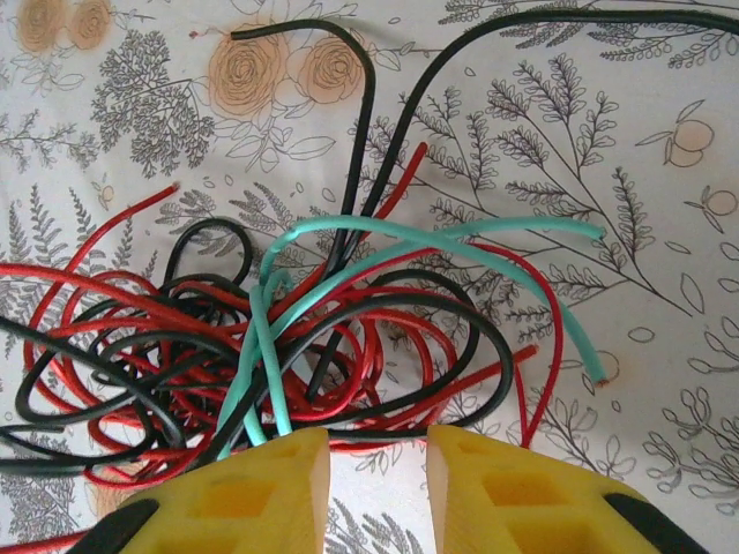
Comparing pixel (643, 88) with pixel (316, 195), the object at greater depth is pixel (316, 195).
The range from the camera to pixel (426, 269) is 0.152 meters.
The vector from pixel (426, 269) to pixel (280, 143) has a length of 0.078 meters.
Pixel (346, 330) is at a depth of 0.130 meters.
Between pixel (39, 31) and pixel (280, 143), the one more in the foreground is pixel (280, 143).
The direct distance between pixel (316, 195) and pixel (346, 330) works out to 0.062 meters.
